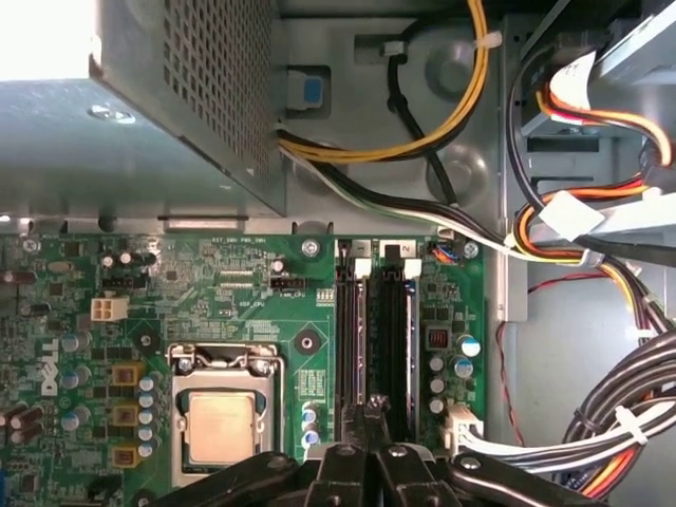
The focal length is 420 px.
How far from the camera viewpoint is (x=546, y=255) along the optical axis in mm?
169

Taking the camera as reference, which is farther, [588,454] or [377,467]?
[588,454]

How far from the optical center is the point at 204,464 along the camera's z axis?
18.6 centimetres

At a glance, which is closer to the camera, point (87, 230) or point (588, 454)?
point (588, 454)

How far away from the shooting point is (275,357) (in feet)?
0.620

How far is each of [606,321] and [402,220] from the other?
11.2 centimetres

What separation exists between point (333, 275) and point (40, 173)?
11.6 centimetres

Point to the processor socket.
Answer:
(220,424)

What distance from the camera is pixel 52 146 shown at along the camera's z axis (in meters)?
0.083

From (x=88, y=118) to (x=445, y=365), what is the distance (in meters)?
0.160

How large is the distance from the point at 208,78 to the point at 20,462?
207 millimetres

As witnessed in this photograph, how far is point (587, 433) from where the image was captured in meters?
0.142

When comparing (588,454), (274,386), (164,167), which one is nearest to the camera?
(164,167)

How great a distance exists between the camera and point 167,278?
194 millimetres

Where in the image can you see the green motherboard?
(244, 265)

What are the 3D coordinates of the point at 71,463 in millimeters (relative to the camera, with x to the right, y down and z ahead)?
(-124, 95, 193)

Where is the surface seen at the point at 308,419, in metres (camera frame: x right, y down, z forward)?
(-0.012, 0.072, 0.187)

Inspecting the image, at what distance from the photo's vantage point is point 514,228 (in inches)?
6.54

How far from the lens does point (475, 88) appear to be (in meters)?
0.150
